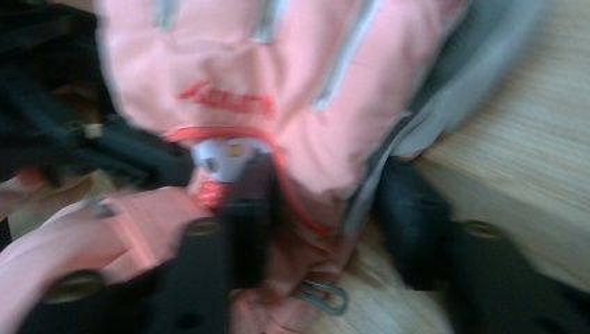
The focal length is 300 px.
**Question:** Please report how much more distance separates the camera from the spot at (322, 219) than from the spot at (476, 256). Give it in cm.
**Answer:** 2.8 centimeters farther.

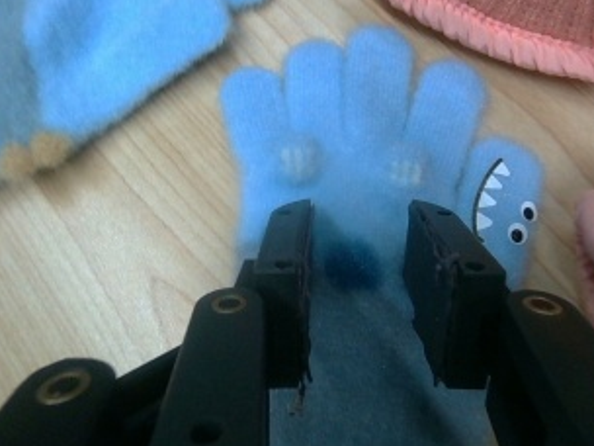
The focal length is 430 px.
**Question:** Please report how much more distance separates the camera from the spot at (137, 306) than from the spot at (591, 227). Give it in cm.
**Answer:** 2.7 centimeters farther.

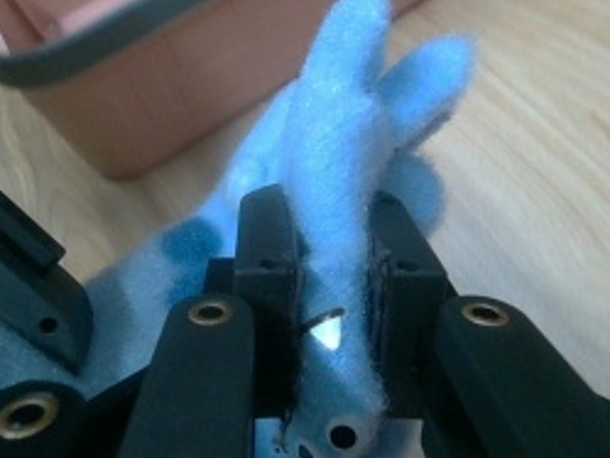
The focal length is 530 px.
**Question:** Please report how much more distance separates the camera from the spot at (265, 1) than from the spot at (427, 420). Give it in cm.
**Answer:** 15.4 centimeters farther.

